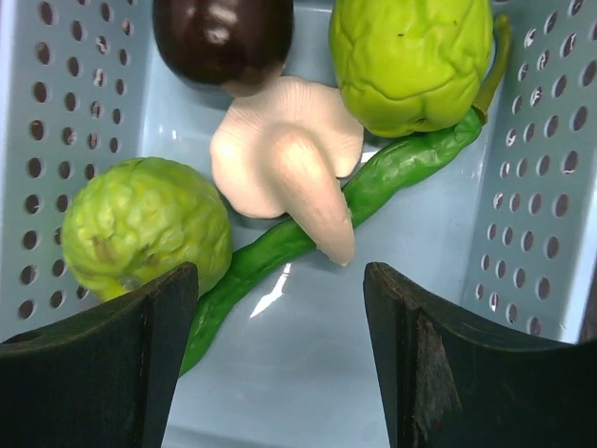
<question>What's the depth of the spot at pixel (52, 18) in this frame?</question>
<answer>14.5 cm</answer>
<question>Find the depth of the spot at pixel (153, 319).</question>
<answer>10.1 cm</answer>
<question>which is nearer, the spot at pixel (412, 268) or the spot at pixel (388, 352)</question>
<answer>The spot at pixel (388, 352)</answer>
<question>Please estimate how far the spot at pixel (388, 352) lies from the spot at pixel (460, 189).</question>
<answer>11.1 cm</answer>
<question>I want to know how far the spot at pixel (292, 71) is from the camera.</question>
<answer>19.7 cm</answer>
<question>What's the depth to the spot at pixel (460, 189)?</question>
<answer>19.3 cm</answer>
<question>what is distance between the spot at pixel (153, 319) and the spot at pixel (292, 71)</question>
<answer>14.8 cm</answer>
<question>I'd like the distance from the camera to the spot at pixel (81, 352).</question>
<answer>6.6 cm</answer>
